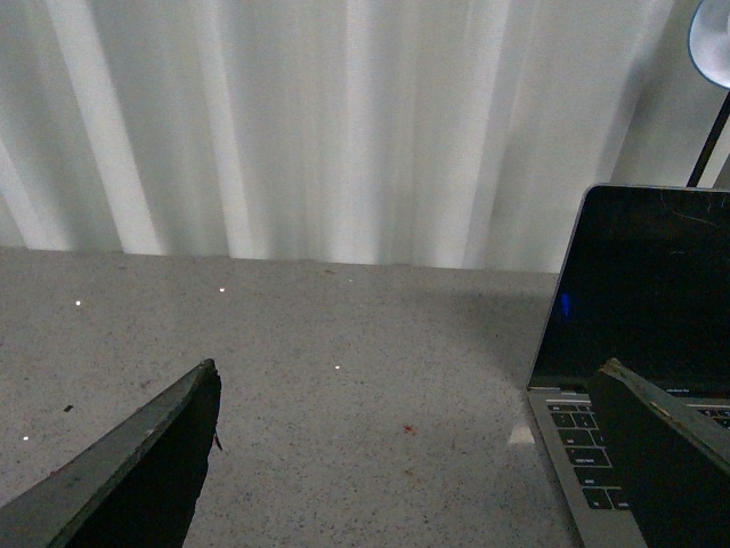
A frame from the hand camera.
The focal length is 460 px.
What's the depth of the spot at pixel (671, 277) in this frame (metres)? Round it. I'd estimate 0.36 m.
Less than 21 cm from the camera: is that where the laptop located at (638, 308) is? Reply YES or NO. NO
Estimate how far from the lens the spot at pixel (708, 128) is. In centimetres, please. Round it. I'd estimate 52 cm.
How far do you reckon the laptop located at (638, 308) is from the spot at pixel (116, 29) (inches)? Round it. Somewhere around 23 in.
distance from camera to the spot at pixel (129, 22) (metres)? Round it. Somewhere near 0.49 m.
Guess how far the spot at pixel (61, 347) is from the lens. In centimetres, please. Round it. I'd estimate 47 cm.
